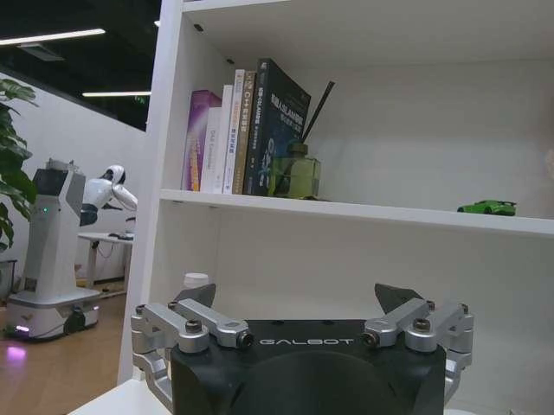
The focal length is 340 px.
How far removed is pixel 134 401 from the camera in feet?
1.762

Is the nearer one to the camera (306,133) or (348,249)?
(306,133)

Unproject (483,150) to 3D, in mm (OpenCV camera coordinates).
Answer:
(406, -124, 667)

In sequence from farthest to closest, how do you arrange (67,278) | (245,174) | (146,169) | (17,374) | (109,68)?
(109,68) → (67,278) → (17,374) → (146,169) → (245,174)

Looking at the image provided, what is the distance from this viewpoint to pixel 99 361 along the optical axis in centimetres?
225.3

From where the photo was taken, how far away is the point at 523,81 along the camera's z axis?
653mm

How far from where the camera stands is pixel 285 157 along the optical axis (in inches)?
26.13

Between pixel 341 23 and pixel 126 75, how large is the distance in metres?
7.504

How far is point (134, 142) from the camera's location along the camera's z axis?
483.2 centimetres

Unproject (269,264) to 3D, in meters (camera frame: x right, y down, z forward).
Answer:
(-0.019, 0.120, 0.791)

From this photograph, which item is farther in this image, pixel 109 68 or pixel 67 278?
pixel 109 68

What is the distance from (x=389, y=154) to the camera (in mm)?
722

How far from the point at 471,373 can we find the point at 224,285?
54.5 cm

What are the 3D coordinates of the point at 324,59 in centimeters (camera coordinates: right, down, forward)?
(10.1, -33.4, 73.6)

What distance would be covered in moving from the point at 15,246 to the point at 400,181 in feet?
12.795

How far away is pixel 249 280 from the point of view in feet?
2.634

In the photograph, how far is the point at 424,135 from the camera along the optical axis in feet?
2.306

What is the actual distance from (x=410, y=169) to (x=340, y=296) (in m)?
0.308

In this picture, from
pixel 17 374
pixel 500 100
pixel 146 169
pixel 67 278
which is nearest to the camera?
pixel 500 100

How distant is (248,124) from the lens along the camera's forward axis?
2.039 ft

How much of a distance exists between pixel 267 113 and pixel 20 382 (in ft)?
7.403

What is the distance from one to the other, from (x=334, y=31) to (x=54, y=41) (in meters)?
7.056

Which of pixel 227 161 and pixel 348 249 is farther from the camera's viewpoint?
pixel 348 249
